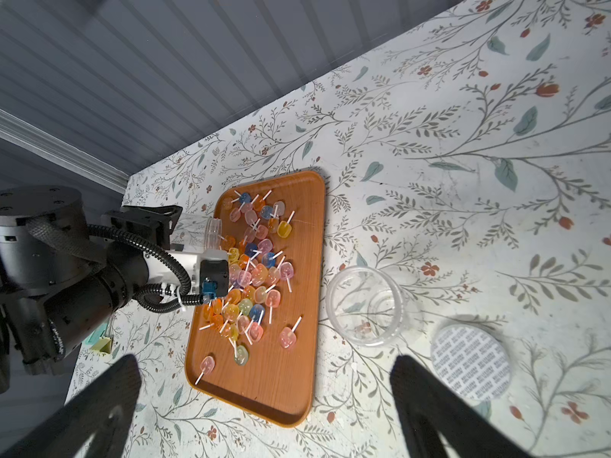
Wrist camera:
Prompt: Moving the patterned lid away from the photo's centre by pulling: which side is the puller on, right or left?
Response: right

Prompt: A vertical line starts at the photo's centre and slides sideways. To cross the patterned lid before reaching a side edge, which way should it slide, right or left?
Response: right

